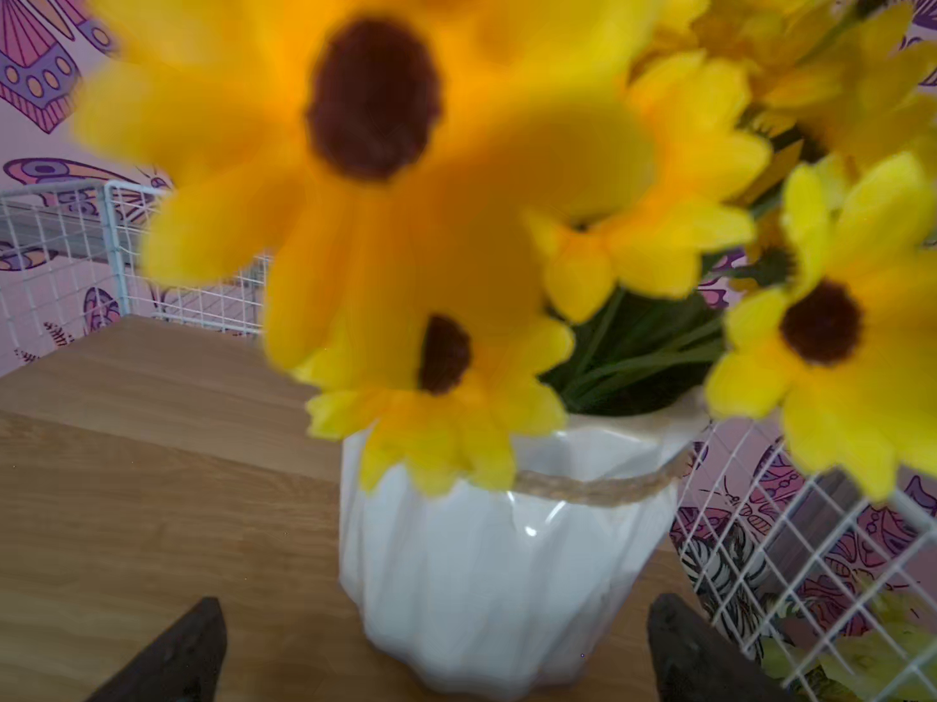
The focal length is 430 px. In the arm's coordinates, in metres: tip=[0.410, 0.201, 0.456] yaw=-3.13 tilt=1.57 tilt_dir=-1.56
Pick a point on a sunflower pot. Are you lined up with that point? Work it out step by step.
Sunflower pot: at (487, 581)
Where the gripper would land, going straight down: (439, 621)
Gap right in the image ≈ 0.009 m
Gap up in the image ≈ 0.001 m
Image right, in the arm's axes = (cos(yaw), sin(yaw)) = (cos(-3.13), sin(-3.13)) = (-1.000, -0.012)
Image up, in the arm's axes = (-sin(yaw), cos(yaw)) = (0.012, -1.000)
Move = gap right × image right + gap up × image up = 0.009 × (-1.000, -0.012) + 0.001 × (0.012, -1.000) = (-0.009, -0.001) m
Target = tip + move = (0.410, 0.201) + (-0.009, -0.001) = (0.401, 0.200) m
Distance to move = √((-0.009)² + (-0.001)²) = 0.009 m
Lined up (within 0.02 m)? 0.009 < 0.02, so yes
